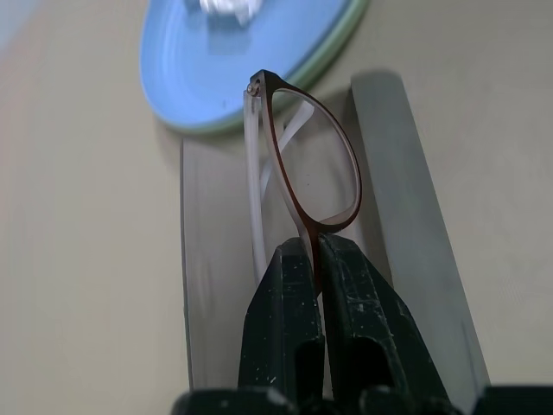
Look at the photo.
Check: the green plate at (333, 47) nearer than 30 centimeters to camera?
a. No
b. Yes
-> b
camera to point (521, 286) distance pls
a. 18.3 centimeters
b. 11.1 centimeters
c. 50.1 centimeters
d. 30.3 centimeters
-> b
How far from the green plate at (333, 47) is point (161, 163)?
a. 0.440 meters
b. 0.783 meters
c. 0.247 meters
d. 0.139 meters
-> d
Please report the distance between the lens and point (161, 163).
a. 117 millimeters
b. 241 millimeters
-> b
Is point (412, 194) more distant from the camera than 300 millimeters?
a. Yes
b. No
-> b
